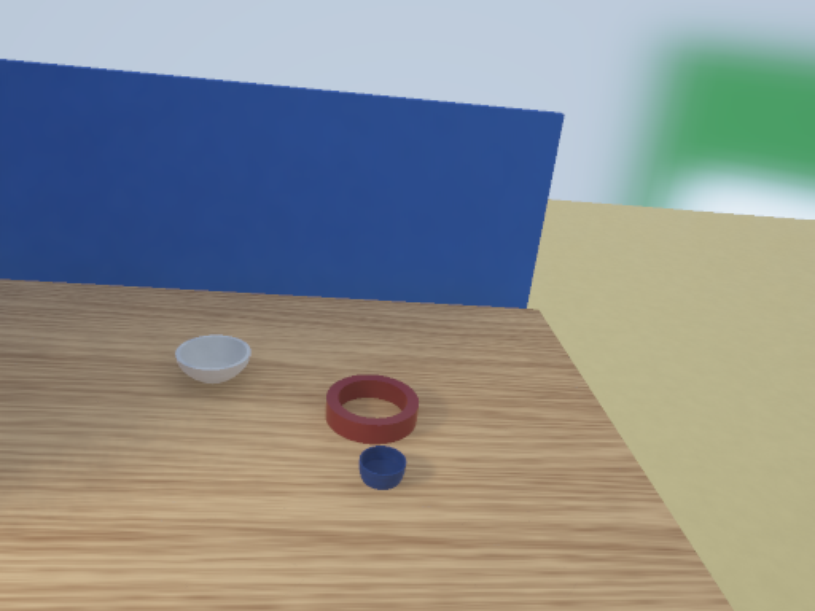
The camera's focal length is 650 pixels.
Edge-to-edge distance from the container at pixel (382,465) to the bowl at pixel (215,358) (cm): 19.1
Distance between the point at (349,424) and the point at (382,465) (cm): 5.9
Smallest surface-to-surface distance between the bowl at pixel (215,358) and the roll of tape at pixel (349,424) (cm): 10.3
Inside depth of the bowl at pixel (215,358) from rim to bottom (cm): 2.5
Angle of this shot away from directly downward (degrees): 66
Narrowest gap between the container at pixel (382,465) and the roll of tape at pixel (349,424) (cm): 2.8
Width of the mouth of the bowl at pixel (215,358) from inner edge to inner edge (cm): 7.4
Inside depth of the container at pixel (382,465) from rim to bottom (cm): 1.5
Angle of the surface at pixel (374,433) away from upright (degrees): 1
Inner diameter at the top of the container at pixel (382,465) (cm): 4.3
